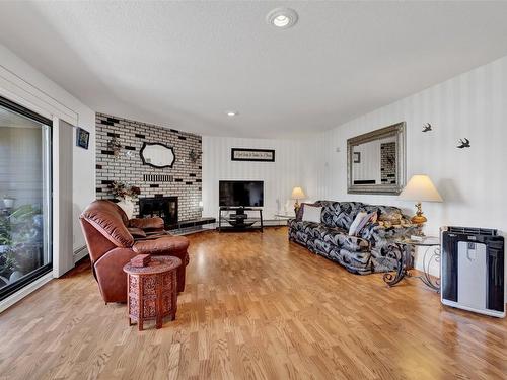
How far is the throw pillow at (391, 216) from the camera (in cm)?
374.2
